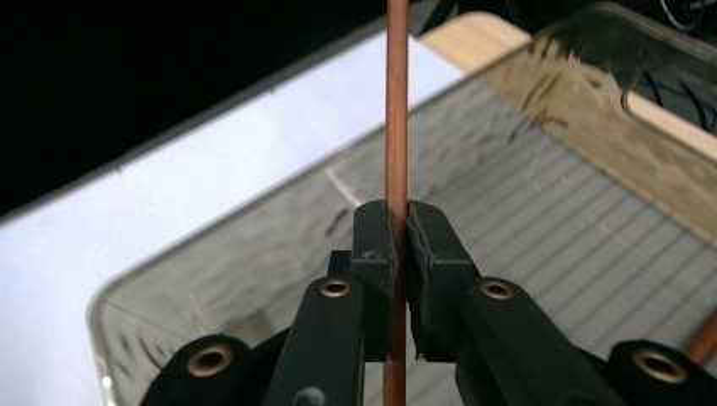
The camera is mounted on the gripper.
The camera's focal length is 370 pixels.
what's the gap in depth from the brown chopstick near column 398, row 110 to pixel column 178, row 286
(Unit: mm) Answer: 55 mm
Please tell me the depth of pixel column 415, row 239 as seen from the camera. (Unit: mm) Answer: 84 mm
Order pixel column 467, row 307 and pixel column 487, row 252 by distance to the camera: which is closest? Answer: Pixel column 467, row 307
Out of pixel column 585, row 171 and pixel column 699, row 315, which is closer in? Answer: Pixel column 699, row 315
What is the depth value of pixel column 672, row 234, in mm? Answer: 190 mm
